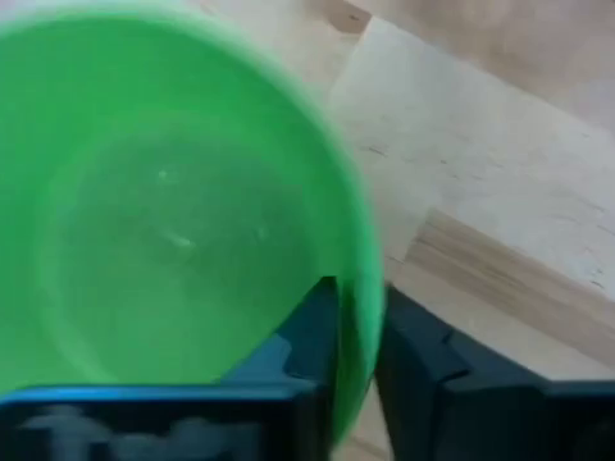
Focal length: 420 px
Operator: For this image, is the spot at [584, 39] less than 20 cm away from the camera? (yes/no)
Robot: Yes.
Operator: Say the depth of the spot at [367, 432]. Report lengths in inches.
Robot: Estimated at 5.2 in.
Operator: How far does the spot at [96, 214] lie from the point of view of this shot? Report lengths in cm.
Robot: About 13.2 cm from the camera.
